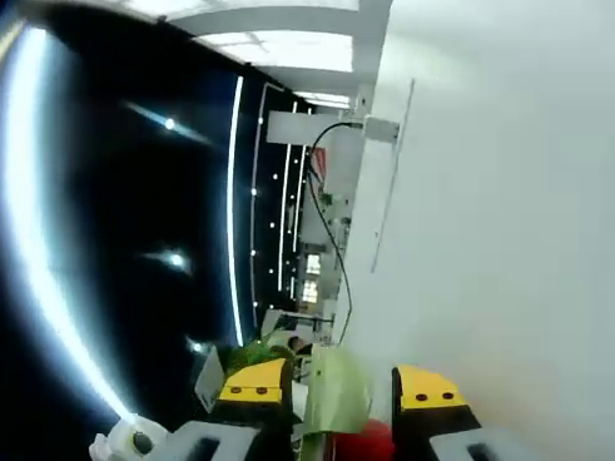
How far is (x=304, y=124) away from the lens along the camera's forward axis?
17.369ft

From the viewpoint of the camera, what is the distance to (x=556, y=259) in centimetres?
5.6

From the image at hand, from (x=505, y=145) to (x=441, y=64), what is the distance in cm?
14.5

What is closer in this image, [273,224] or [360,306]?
[360,306]

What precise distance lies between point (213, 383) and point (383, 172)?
4.404 meters

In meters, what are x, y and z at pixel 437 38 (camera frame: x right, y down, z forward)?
(0.119, -0.198, 0.191)

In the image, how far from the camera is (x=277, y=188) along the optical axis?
5.938 meters

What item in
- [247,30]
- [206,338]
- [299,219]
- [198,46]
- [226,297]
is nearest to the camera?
[247,30]

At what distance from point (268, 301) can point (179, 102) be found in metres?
4.481

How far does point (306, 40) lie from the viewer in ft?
8.277

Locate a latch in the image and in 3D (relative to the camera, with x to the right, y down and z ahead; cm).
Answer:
[336, 393], at (1.0, 7.0, 9.7)

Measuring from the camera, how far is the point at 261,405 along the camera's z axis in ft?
0.230

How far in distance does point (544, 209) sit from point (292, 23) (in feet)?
9.236

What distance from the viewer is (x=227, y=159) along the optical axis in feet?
13.997

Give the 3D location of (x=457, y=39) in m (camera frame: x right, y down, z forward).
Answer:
(0.109, -0.154, 0.143)

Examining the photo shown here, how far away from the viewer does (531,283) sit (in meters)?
0.067

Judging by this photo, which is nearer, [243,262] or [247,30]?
[247,30]

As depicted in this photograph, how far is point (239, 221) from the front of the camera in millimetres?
4947
